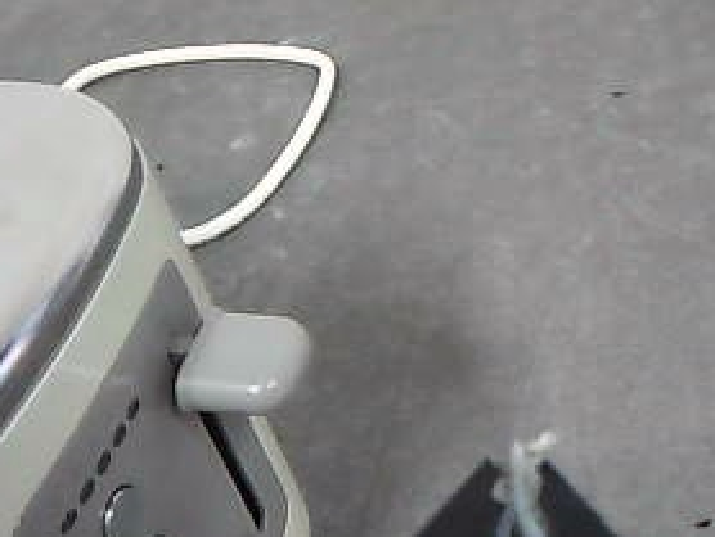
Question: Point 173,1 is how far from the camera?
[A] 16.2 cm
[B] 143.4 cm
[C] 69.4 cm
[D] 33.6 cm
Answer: C

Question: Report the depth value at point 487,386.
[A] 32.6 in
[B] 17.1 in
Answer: B

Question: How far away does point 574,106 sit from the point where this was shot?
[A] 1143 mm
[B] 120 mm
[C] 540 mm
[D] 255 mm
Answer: C

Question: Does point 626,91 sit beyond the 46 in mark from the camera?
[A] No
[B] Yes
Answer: A

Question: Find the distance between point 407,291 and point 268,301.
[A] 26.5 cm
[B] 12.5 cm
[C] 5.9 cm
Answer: C

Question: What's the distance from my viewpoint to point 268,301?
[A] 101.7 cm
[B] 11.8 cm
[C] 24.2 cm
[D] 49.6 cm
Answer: D

